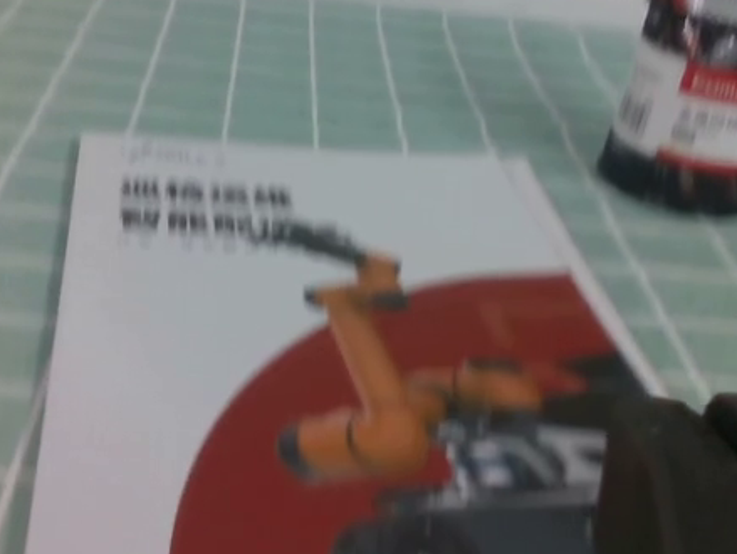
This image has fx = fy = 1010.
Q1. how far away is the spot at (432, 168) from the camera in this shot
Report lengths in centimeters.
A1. 52.0 cm or so.

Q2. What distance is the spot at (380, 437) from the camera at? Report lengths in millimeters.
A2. The camera is 342 mm from the spot at (380, 437).

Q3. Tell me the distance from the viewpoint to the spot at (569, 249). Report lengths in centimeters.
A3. Roughly 46.9 cm from the viewpoint.

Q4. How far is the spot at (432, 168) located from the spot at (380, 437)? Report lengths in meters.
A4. I'd say 0.211 m.

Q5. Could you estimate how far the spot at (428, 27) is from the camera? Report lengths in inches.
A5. Somewhere near 28.1 in.

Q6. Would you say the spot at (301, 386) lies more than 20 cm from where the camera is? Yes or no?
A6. yes

